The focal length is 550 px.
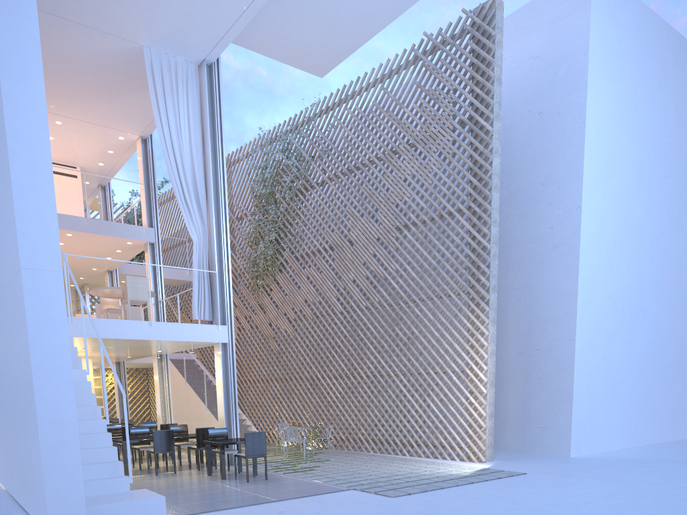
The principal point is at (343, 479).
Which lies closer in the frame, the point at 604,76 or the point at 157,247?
the point at 604,76

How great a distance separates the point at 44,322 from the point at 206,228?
116 inches

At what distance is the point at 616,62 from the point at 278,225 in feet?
13.4

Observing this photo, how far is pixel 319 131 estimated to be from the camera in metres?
6.55

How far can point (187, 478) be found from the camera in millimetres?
4871

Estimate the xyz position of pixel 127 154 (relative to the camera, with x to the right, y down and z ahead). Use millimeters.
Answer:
(-2730, -4100, 6965)

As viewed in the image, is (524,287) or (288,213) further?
(288,213)

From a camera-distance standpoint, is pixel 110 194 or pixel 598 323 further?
pixel 110 194

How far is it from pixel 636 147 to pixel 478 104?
209 centimetres

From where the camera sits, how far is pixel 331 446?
7084mm

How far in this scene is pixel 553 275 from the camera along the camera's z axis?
5.75 meters

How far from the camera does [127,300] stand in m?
5.00

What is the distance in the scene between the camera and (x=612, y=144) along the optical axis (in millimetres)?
5624

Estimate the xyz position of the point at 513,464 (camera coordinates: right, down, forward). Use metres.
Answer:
(1.67, -0.15, 5.41)

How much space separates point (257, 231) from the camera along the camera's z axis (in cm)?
748

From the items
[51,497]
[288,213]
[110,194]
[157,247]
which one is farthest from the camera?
[110,194]

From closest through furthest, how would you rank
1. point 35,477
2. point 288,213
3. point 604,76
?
point 35,477 < point 604,76 < point 288,213

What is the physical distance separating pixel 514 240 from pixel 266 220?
3379mm

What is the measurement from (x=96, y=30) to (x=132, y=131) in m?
1.84

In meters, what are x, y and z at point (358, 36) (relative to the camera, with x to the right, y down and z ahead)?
(0.14, -4.07, 5.07)

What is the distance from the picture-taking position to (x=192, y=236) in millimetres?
5233

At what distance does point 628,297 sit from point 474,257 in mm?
2131

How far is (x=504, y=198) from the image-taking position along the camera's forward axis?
6.11 m
